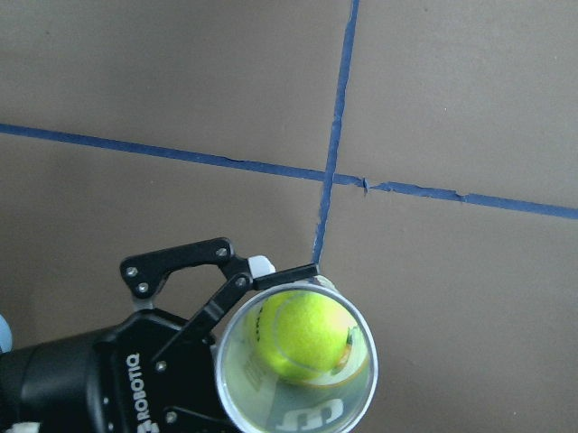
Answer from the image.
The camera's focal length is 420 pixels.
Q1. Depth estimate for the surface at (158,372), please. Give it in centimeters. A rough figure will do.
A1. ~22 cm

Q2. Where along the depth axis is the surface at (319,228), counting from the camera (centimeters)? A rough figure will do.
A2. ~41 cm

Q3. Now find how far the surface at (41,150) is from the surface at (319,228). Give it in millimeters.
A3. ~301 mm

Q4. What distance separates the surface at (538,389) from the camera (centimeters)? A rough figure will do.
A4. ~39 cm

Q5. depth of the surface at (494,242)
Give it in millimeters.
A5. ~403 mm

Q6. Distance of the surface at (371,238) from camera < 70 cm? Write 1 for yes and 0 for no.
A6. 1

